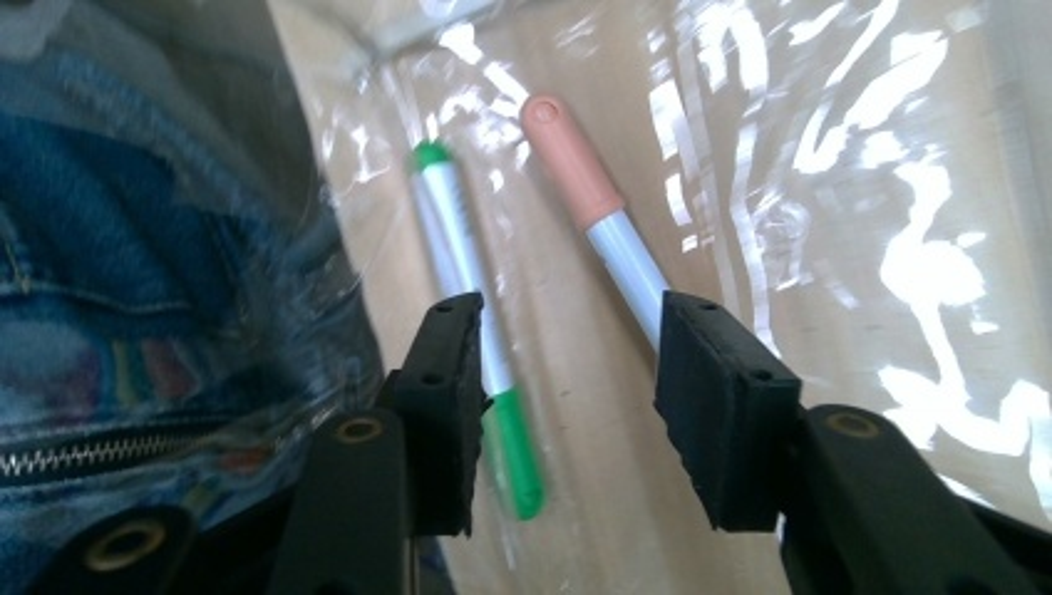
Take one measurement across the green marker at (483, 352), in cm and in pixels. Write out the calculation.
Actual span ≈ 13.4 cm
Endpoints: (424, 145), (531, 517)
Span in pixels = √((531 − 424)² + (517 − 145)²) = 387 px
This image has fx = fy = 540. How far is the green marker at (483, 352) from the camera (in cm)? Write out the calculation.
Distance = focal length × actual span / span in pixels = 540 × 13.4 / 387 = 18.7 cm
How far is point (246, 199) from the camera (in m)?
0.261
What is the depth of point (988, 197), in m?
0.171
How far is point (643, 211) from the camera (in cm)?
18.7
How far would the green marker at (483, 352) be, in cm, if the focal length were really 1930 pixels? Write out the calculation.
Distance = focal length × actual span / span in pixels = 1930 × 13.4 / 387 = 66.8 cm
